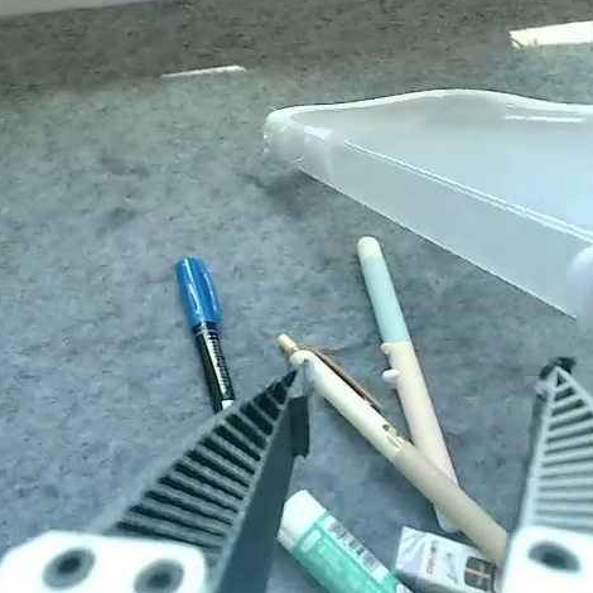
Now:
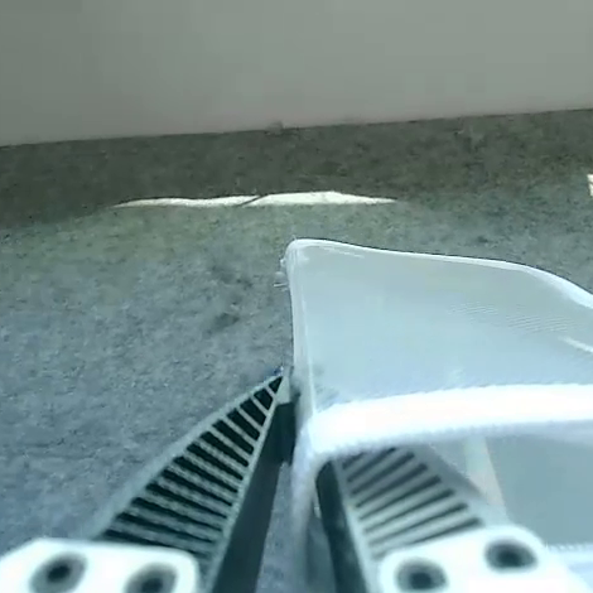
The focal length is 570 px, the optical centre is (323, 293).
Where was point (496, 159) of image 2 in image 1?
[414, 20]
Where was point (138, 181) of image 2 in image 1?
[7, 68]
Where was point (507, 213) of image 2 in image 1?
[426, 79]
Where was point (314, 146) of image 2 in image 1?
[212, 16]
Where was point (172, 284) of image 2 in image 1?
[55, 182]
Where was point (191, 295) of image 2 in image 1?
[78, 193]
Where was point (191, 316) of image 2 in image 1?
[80, 215]
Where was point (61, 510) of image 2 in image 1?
out of view
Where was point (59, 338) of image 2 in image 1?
out of view
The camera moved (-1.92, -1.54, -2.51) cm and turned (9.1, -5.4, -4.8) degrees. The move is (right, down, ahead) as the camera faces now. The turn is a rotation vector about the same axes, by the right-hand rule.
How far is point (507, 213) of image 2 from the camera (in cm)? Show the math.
Match in image 1: (426, 79)
Lens distortion: small
Corrected for the turn = (426, 79) rotated by (-9.1, 5.4, 4.8) degrees = (490, 185)
Parallax in y = 185 - 213 = -28 px
Pixels from centre = 185 - 293 = -108 px
Depth = (focal length * move down - pixels from centre * move ahead) / parallax = (570 * (-1.54) - (-108) * (-2.51)) / (-28) = (-877.8 - 271.08) / (-28) = -1148.88 / (-28) = 41.0 cm
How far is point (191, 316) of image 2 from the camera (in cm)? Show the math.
Match in image 1: (80, 215)
Lens distortion: small
Corrected for the turn = (80, 215) rotated by (-9.1, 5.4, 4.8) degrees = (147, 290)
Parallax in x = 147 - 191 = -44 px
Pixels from centre = 147 - 323 = -176 px
Depth = (focal length * move right - pixels from centre * move ahead) / parallax = (570 * (-1.92) - (-176) * (-2.51)) / (-44) = (-1094.4 - 441.76) / (-44) = -1536.16 / (-44) = 34.9 cm
